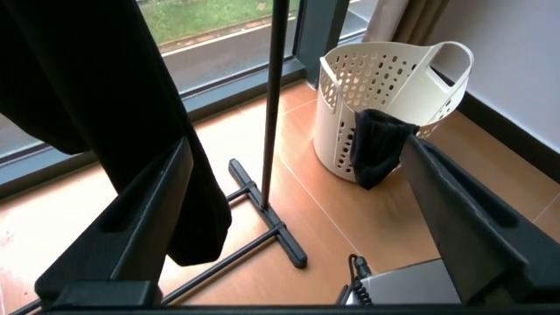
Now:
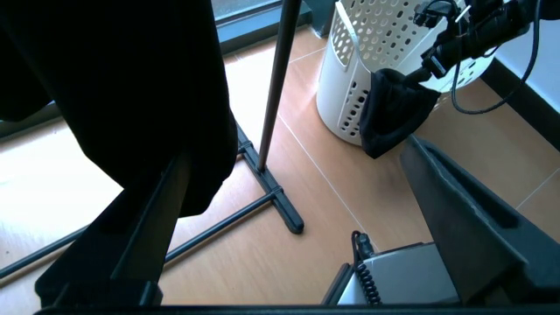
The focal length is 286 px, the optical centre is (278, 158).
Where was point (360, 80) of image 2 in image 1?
[347, 119]
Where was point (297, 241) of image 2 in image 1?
[301, 275]
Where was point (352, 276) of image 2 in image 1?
[350, 295]
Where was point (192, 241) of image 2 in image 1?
[199, 277]
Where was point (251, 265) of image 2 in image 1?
[257, 300]
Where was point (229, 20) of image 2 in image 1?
[233, 79]
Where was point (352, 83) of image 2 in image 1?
[340, 123]
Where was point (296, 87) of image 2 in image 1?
[295, 133]
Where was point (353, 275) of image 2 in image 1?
[351, 293]
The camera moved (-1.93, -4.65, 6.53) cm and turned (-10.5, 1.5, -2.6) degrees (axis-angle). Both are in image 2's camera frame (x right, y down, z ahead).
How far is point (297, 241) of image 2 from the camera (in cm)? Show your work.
In image 1: (301, 275)
Lens distortion: small
Without the rotation = (301, 275) rotated by (10.5, -1.5, 2.6) degrees = (289, 218)
Shift in y = 218 - 241 = -23 px
Pixels from centre = 218 - 158 = 60 px
Depth = (focal length * move down - pixels from centre * move ahead) / shift = (286 * (-4.65) - 60 * 6.53) / (-23) = (-1329.9 - 391.8) / (-23) = -1721.7 / (-23) = 74.9 cm
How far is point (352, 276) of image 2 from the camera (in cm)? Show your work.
In image 1: (350, 295)
Lens distortion: small
Without the rotation = (350, 295) rotated by (10.5, -1.5, 2.6) degrees = (333, 237)
Shift in y = 237 - 276 = -39 px
Pixels from centre = 237 - 158 = 79 px
Depth = (focal length * move down - pixels from centre * move ahead) / shift = (286 * (-4.65) - 79 * 6.53) / (-39) = (-1329.9 - 515.87) / (-39) = -1845.77 / (-39) = 47.3 cm
